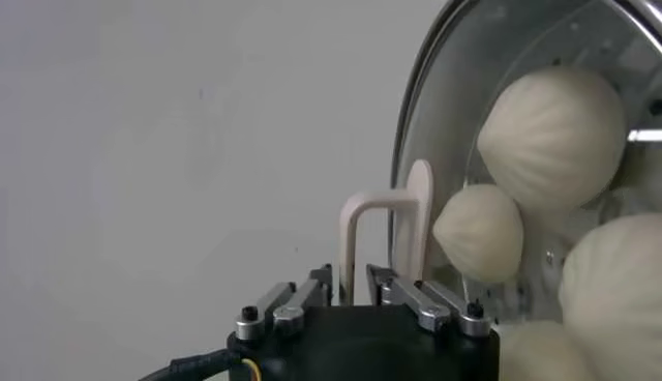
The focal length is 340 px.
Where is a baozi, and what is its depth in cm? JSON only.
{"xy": [552, 133], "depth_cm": 16.2}
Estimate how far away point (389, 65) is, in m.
0.484
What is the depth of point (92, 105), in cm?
47.1
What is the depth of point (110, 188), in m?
0.488
